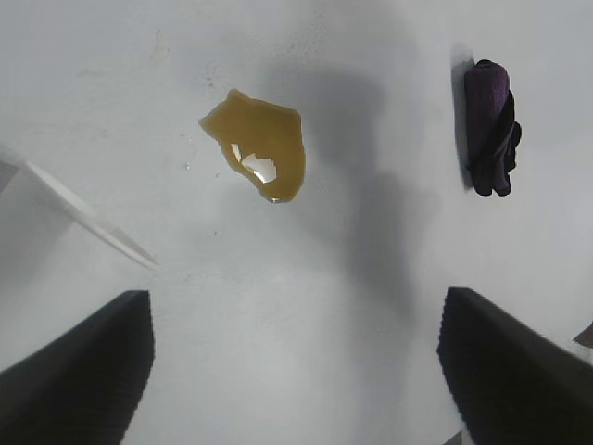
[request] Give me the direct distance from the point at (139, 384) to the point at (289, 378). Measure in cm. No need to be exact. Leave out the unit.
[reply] 27
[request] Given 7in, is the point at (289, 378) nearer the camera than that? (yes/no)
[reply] No
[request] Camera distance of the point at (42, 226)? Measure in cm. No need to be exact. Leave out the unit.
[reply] 26
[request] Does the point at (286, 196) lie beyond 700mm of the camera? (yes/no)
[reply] No
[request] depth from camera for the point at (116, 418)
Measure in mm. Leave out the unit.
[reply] 101
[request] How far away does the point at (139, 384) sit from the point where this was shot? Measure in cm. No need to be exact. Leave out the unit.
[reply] 11
